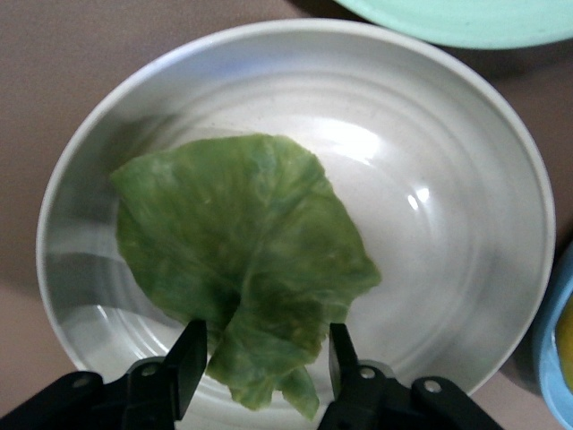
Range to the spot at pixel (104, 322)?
148 mm.
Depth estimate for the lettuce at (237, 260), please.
135 mm.
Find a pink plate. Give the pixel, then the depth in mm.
I don't see a pink plate.
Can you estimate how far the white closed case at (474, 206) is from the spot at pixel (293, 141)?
The camera can't see the white closed case from here.
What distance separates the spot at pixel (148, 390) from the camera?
107 mm.
